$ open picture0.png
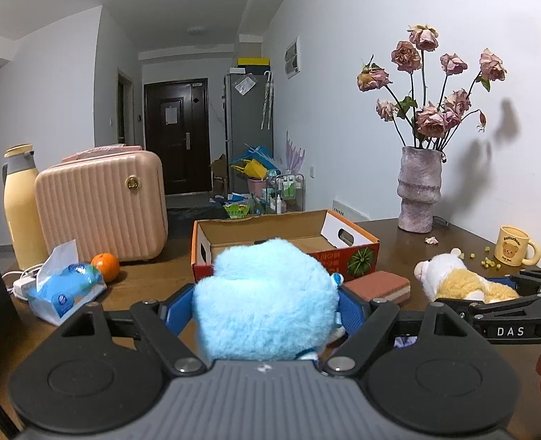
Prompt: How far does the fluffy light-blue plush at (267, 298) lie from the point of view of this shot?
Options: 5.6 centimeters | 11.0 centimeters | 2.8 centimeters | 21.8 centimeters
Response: 11.0 centimeters

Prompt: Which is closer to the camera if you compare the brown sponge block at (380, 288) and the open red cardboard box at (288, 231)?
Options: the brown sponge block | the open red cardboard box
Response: the brown sponge block

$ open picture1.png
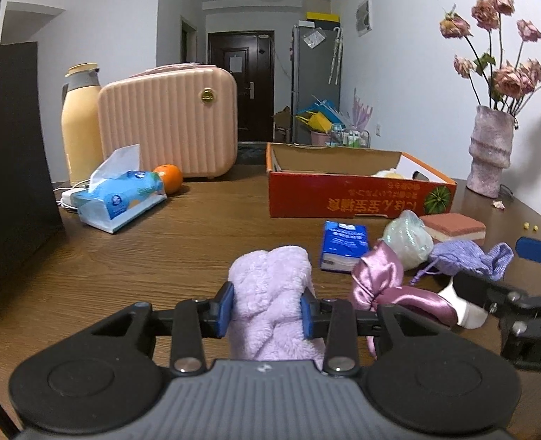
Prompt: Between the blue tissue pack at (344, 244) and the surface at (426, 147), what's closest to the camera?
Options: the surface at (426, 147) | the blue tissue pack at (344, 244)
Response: the blue tissue pack at (344, 244)

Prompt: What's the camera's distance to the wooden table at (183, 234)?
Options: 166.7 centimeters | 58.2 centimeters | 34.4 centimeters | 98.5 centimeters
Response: 34.4 centimeters

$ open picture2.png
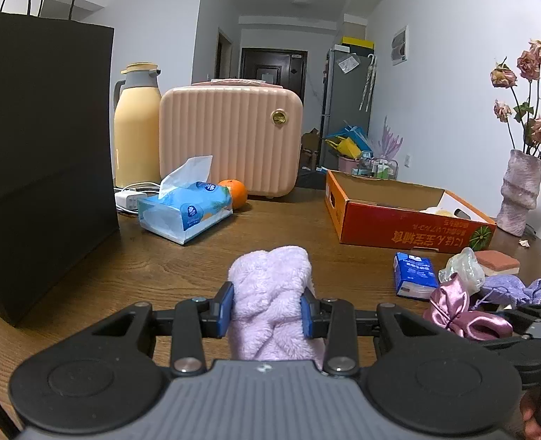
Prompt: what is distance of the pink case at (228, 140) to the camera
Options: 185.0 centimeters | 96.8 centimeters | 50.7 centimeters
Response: 50.7 centimeters

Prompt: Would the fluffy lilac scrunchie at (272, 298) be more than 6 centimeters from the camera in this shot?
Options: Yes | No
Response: Yes

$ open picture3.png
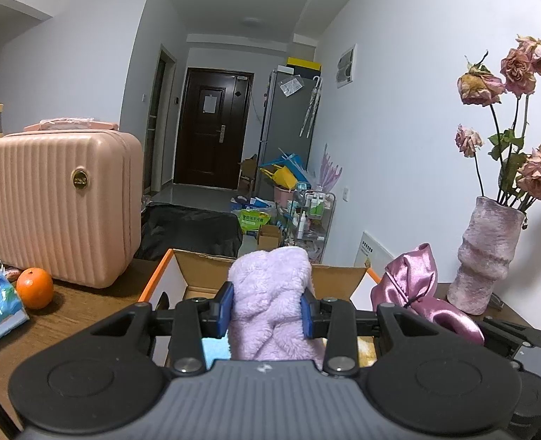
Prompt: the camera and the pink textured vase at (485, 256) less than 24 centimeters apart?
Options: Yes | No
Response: No

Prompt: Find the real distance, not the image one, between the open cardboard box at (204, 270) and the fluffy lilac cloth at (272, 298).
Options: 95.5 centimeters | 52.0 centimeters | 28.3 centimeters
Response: 28.3 centimeters

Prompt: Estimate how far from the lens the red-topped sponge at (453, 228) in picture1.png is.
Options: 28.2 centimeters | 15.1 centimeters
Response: 28.2 centimeters

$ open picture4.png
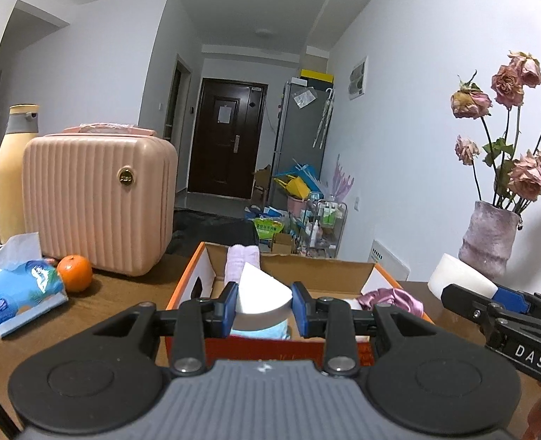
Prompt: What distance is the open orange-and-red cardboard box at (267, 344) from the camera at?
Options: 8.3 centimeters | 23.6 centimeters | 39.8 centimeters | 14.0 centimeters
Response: 23.6 centimeters

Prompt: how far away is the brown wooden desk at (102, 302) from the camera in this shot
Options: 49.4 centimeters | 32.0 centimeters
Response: 32.0 centimeters

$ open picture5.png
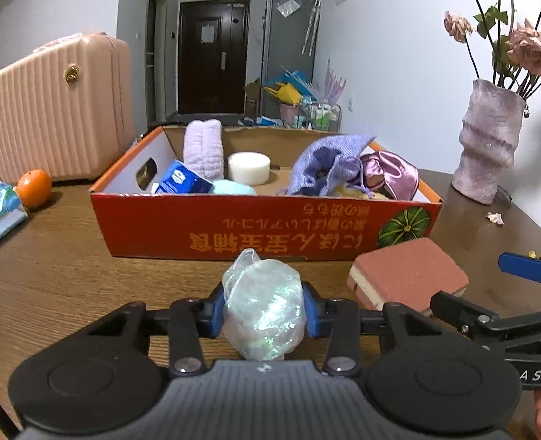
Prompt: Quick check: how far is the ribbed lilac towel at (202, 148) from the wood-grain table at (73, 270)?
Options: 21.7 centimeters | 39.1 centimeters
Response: 21.7 centimeters

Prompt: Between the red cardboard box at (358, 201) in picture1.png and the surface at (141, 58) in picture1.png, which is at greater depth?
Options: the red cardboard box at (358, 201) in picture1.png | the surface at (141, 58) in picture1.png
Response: the surface at (141, 58) in picture1.png

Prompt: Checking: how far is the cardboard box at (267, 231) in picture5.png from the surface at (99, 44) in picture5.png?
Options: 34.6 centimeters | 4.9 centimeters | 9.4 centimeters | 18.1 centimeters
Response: 34.6 centimeters

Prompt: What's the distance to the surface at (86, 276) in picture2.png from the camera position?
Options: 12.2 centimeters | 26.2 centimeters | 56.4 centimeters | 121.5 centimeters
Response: 26.2 centimeters

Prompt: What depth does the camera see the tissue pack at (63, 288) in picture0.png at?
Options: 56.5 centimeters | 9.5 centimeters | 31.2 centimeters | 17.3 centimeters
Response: 31.2 centimeters

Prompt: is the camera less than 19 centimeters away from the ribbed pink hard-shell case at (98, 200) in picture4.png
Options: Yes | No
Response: No

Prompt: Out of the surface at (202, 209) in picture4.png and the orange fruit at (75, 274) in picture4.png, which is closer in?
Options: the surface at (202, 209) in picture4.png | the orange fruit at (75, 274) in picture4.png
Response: the orange fruit at (75, 274) in picture4.png

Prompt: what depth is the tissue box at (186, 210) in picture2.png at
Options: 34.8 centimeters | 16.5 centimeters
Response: 34.8 centimeters

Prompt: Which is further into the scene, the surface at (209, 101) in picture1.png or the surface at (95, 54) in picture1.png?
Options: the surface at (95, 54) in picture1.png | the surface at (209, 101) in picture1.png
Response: the surface at (95, 54) in picture1.png

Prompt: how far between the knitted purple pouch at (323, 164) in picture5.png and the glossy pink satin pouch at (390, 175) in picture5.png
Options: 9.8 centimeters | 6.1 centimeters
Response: 9.8 centimeters

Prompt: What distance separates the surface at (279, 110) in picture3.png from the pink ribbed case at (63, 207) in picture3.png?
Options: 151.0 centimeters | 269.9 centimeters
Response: 269.9 centimeters

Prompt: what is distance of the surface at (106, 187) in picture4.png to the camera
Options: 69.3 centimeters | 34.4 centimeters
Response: 34.4 centimeters

